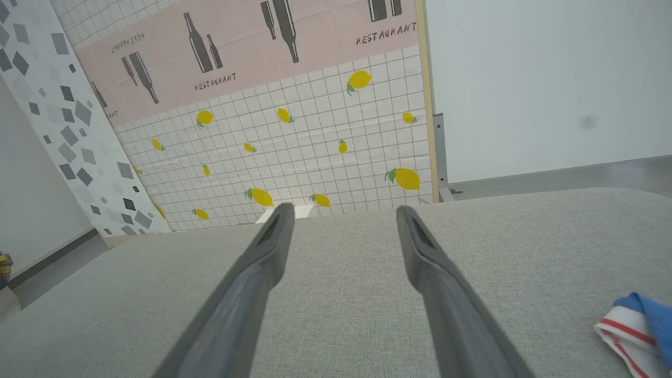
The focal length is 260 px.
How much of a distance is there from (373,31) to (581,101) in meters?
0.763

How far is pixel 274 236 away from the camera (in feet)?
0.293

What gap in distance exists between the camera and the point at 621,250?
0.248 meters

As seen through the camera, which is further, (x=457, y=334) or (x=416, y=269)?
(x=416, y=269)

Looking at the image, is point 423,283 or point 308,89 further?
point 308,89

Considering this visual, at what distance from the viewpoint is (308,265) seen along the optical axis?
1.124 ft

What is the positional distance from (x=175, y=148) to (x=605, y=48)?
1591 millimetres

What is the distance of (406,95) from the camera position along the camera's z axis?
0.809 metres

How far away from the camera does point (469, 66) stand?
0.894m

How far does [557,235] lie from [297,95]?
79.6cm

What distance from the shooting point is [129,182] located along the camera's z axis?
121.8 centimetres

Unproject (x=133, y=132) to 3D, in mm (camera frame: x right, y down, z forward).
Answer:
(-865, -236, 1082)

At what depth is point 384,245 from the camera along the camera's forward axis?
1.135 ft

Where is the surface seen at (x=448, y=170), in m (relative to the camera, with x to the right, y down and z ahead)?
(0.463, -0.069, 1.065)

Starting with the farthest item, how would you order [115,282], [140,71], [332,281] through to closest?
[140,71] → [115,282] → [332,281]

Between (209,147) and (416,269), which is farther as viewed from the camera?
(209,147)

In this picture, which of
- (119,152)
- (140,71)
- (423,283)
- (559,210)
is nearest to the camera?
(423,283)

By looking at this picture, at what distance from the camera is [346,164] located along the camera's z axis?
948 millimetres

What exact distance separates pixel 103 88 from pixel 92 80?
0.184ft

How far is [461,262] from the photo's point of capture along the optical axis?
0.282 metres

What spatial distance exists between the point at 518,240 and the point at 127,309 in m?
0.516

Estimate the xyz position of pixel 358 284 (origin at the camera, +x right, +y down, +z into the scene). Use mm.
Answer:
(25, 108, 289)

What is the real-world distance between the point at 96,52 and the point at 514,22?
150.8 cm
